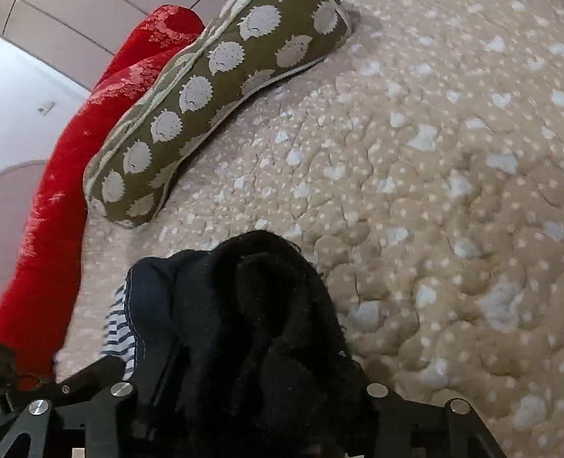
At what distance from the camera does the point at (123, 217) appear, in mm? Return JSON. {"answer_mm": 340}
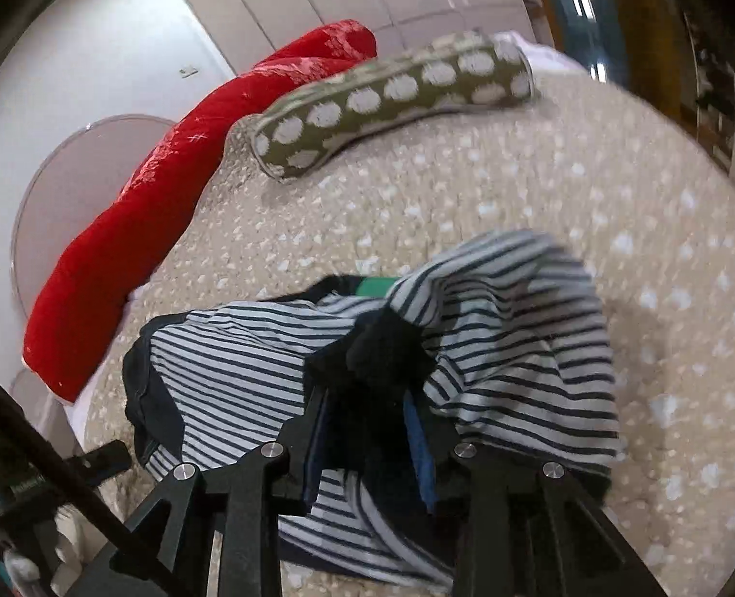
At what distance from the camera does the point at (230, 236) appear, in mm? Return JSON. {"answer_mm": 367}
